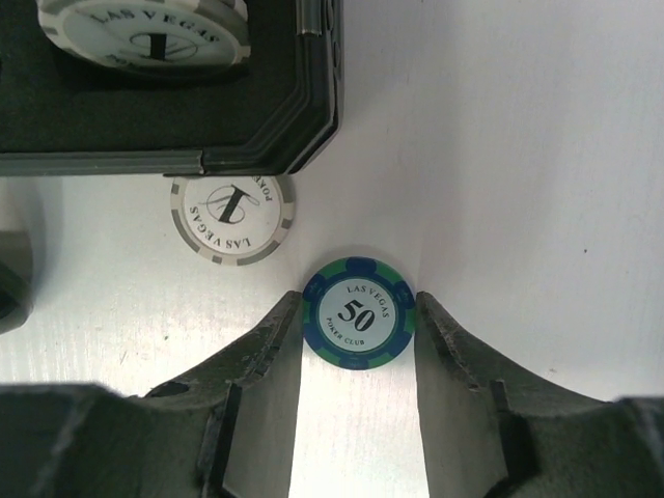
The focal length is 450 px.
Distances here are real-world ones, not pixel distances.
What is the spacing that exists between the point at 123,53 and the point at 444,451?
0.346 ft

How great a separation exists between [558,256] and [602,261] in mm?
15

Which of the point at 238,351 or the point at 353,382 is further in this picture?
the point at 353,382

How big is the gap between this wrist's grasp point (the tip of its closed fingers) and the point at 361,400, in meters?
0.040

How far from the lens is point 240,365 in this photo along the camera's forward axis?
0.086 m

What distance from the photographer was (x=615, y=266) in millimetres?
141

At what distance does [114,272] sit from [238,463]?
118 millimetres

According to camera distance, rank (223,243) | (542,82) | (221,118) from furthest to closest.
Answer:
1. (223,243)
2. (542,82)
3. (221,118)

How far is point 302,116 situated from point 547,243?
0.095 m

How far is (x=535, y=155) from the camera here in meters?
0.137

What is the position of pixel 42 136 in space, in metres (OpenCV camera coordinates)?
(-0.061, -0.024, 0.099)

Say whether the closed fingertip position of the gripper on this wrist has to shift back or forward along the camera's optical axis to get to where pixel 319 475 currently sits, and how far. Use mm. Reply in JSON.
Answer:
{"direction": "forward", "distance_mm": 20}

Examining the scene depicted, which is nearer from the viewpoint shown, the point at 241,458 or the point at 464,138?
the point at 241,458

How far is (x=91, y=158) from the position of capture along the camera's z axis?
98 mm

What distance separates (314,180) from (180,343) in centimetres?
7.6

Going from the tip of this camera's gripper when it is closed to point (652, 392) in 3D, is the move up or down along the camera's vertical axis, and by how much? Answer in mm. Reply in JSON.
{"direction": "down", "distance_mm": 34}

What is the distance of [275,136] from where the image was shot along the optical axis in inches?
3.66

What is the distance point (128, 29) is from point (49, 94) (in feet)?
0.079

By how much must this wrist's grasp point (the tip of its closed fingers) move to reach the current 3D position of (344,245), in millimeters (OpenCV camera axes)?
(-5, -18, 0)

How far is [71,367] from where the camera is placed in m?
0.170

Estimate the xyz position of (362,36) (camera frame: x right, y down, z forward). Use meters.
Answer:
(0.009, -0.065, 0.135)

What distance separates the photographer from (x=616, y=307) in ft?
0.473

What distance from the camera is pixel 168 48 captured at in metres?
0.096

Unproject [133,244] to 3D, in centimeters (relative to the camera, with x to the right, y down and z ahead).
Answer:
(-6.7, -0.2, 15.7)

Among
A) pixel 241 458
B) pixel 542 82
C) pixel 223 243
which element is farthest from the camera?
pixel 223 243

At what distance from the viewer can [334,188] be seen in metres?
0.146

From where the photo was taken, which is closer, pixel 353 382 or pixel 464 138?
pixel 464 138
